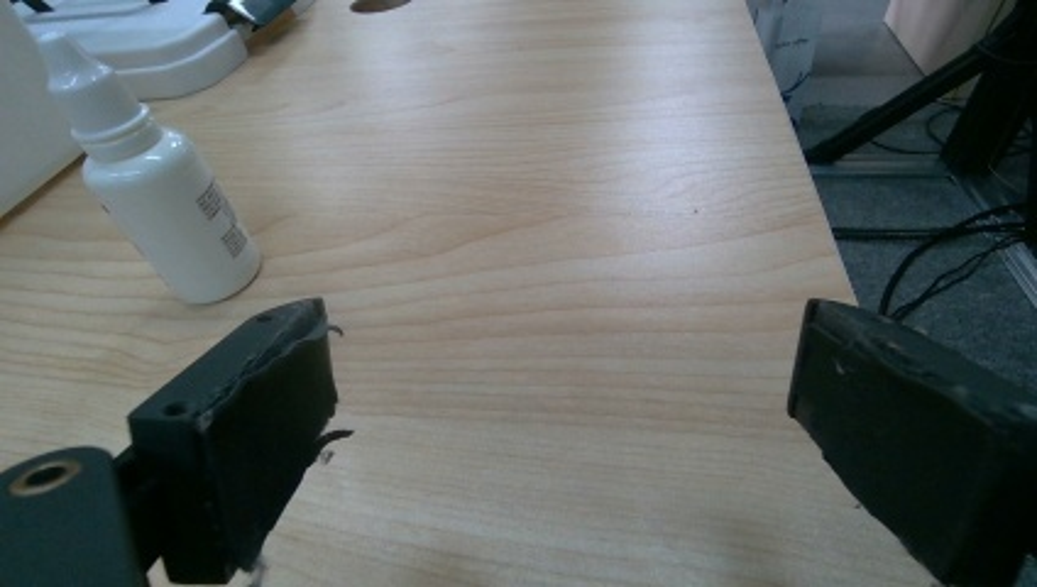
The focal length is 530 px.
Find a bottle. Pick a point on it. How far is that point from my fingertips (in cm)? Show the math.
Where the fingertips would meet: at (559, 324), depth ≈ 11.2 cm
Bottle: at (157, 194), depth ≈ 15.2 cm
Ahead = object depth − fingertip depth = 15.2 − 11.2 = 4.0 cm
Right of the fingertips ≈ -11.2 cm
Down from the fingertips ≈ -3.5 cm
Distance = √(ahead² + right² + down²) = √(4.0² + (-11.2)² + (-3.5)²) = 12.4 cm
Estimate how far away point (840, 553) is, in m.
0.105
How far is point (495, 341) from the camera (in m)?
0.154
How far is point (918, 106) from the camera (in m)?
1.194
